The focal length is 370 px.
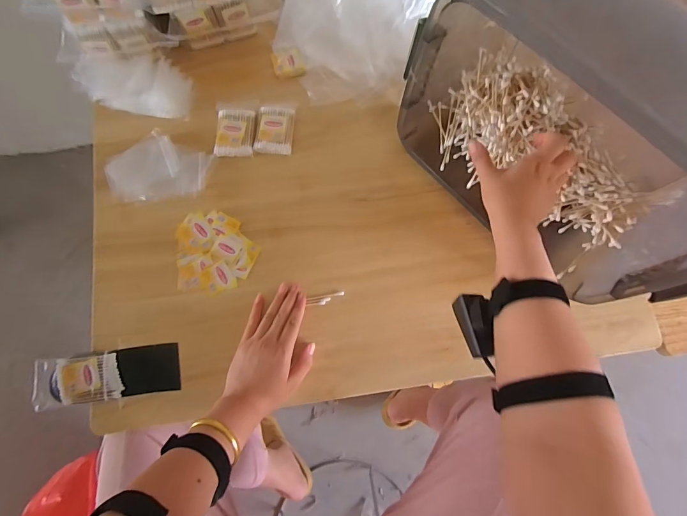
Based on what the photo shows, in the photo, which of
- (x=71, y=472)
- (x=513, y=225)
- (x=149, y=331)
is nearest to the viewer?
(x=513, y=225)

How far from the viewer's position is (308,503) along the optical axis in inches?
35.03

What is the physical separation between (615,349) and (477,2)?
1.497ft

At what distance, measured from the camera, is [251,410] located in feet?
1.46

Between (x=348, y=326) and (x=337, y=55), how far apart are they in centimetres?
41.3

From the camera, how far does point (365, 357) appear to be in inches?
20.27

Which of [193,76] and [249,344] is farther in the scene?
[193,76]

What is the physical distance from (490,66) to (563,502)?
510mm

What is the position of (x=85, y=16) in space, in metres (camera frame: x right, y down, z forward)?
(-0.369, -0.345, 0.523)

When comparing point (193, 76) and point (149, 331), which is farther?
point (193, 76)

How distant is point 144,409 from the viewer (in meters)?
0.50

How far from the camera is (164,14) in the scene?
1.771 feet

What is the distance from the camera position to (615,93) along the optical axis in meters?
0.30

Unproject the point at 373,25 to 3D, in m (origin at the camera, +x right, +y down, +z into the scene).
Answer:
(0.045, -0.346, 0.544)

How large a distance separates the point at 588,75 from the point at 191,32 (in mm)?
551

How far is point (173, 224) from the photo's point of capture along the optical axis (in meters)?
0.54

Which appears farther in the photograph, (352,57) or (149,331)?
(352,57)

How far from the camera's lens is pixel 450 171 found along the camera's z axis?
54.1cm

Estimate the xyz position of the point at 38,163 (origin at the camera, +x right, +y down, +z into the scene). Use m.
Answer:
(-0.844, -0.261, 1.014)

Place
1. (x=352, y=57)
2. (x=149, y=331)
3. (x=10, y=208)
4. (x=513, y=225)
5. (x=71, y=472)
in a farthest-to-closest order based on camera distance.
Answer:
(x=10, y=208), (x=71, y=472), (x=352, y=57), (x=149, y=331), (x=513, y=225)

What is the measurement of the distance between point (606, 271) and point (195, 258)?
1.861 ft

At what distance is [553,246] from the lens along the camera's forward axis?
51.7 centimetres

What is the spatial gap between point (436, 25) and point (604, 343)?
45.2cm
